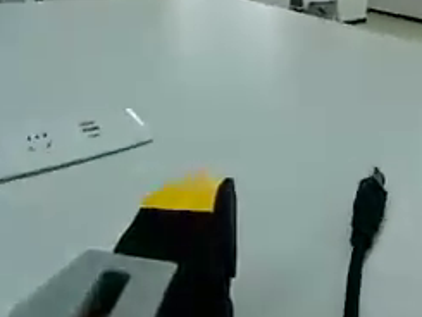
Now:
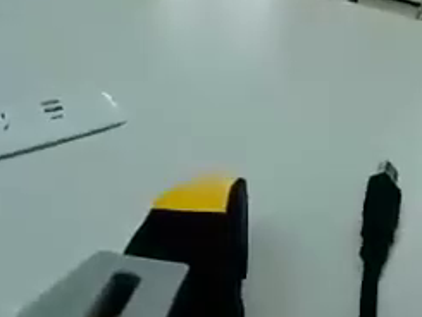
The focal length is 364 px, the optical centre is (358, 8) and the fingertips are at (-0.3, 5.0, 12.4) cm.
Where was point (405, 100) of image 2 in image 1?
[401, 117]
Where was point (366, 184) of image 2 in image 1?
[357, 188]
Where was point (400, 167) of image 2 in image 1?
[386, 173]
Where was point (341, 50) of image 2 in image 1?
[344, 73]
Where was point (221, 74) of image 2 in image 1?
[234, 97]
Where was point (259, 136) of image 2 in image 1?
[268, 149]
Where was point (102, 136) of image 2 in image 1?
[129, 154]
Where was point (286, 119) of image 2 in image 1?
[293, 135]
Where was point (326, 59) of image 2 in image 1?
[330, 81]
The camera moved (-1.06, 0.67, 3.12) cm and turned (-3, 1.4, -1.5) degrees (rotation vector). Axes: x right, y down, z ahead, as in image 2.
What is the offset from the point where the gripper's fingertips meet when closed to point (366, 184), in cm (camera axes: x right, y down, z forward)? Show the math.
Same point in image 1: (357, 188)
Lens distortion: significant, but it mostly cancels in the depth
Corrected for the turn = (357, 188) rotated by (3, -1.4, 1.5) degrees = (344, 165)
Shift in x = 344 - 366 = -22 px
Pixels from centre = 344 - 358 = -14 px
Depth = (focal length * move right - pixels from centre * move ahead) / shift = (364 * (-1.06) - (-14) * 3.12) / (-22) = (-385.84 - (-43.68)) / (-22) = -342.16 / (-22) = 15.6 cm
Right of the camera ~ 0.4 cm
Down from the camera ~ 8.3 cm
From the fingertips = (right, down, depth) - fingertips = (0.4, 8.3, 15.6) - (-0.3, 5.0, 12.4) = (0.7, 3.3, 3.2) cm
Between the fingers? no
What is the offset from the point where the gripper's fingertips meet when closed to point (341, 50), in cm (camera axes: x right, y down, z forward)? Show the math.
Same point in image 1: (344, 73)
Lens distortion: small
Corrected for the turn = (344, 73) rotated by (3, -1.4, 1.5) degrees = (334, 53)
Shift in x = 334 - 341 = -7 px, too small to triangulate
Estimated depth ~ 36.0 cm
Right of the camera = (x - centre x) * depth / focal length = (341 - 358) * 36.0 / 364 = -1.7 cm
Down from the camera = (y - centre y) * depth / focal length = (50 - 8) * 36.0 / 364 = 4.2 cm
From the fingertips = (right, down, depth) - fingertips = (-1.7, 4.2, 36.0) - (-0.3, 5.0, 12.4) = (-1.4, -0.8, 23.6) cm
Between the fingers? no
